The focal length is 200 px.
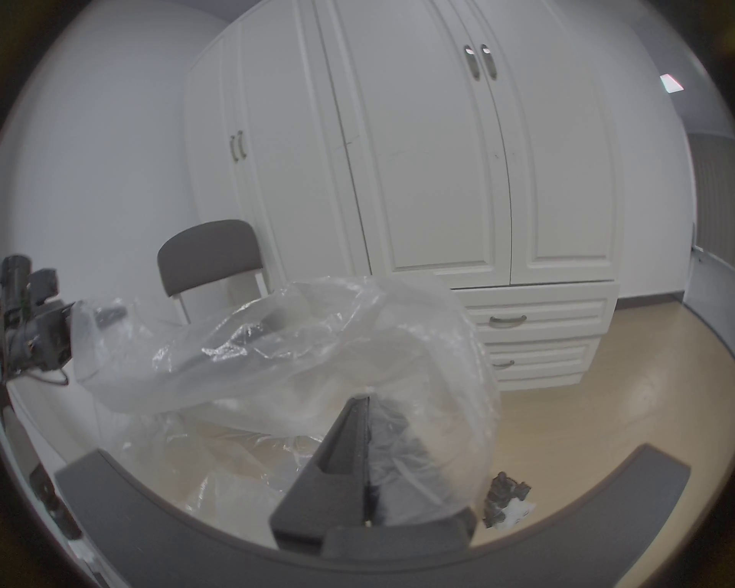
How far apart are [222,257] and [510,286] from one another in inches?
35.60

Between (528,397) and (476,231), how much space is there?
2.121ft

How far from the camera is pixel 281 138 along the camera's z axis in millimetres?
488

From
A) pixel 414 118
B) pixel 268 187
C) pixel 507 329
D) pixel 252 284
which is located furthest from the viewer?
pixel 252 284

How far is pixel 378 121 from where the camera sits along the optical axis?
408mm

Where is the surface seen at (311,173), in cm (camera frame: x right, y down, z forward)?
(-16.4, -35.5, 51.6)

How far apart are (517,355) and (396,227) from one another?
0.566 m

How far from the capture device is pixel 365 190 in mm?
497

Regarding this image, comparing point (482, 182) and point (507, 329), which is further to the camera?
point (507, 329)

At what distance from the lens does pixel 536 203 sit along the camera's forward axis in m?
0.375

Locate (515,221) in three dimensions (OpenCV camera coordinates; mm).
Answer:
(375, -184, 412)

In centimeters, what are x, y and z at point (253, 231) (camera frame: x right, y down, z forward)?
(-40.7, -22.7, 63.1)

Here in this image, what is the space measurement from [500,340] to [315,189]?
0.722 metres

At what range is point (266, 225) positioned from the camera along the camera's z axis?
0.636 metres

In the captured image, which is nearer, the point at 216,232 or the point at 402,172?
the point at 402,172

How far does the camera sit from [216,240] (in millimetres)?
566

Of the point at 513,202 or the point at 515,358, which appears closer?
the point at 513,202

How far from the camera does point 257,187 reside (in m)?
0.584

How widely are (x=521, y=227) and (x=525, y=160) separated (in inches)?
6.65

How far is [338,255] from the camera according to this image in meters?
0.602

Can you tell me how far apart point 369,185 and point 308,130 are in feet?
0.842

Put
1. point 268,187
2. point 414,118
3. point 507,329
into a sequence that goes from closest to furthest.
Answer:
point 414,118 < point 507,329 < point 268,187

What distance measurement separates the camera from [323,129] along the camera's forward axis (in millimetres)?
450
